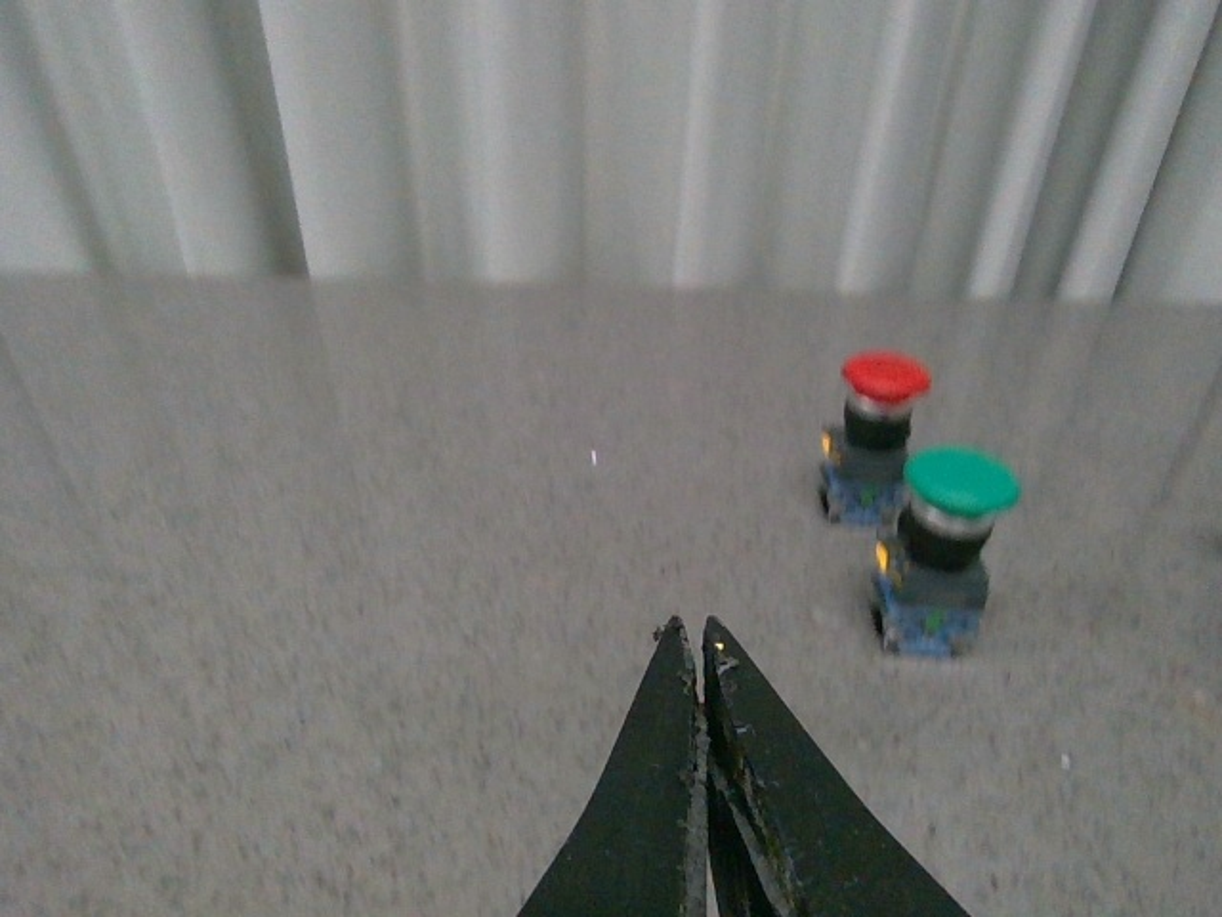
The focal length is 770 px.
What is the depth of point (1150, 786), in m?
0.239
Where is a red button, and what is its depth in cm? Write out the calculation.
Pixel: (888, 377)
Endpoints: (846, 378), (930, 378)
Span in the image = 930 - 846 = 84 px
Physical span ≈ 3.6 cm
Distance from the camera = focal length * physical span / span in the image = 770 * 3.6 / 84 = 33.0 cm
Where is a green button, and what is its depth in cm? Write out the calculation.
Pixel: (965, 482)
Endpoints: (908, 464), (1016, 500)
Span in the image = sqrt((1016 - 908)^2 + (500 - 464)^2) = 114 px
Physical span ≈ 3.7 cm
Distance from the camera = focal length * physical span / span in the image = 770 * 3.7 / 114 = 25.0 cm
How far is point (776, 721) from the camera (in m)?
0.077
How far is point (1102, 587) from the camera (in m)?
0.324
